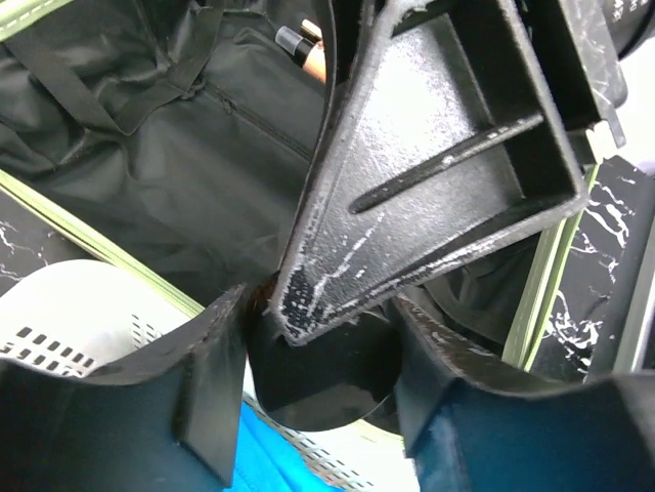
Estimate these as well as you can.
From the camera, how far is the surface at (438,355) in m? Number only. Answer: 0.087
Checking: how far is the surface at (493,289) from my camera right now in m? Number only. Answer: 0.323
Which is further off, the surface at (206,455) or the surface at (230,192)? Answer: surface at (230,192)
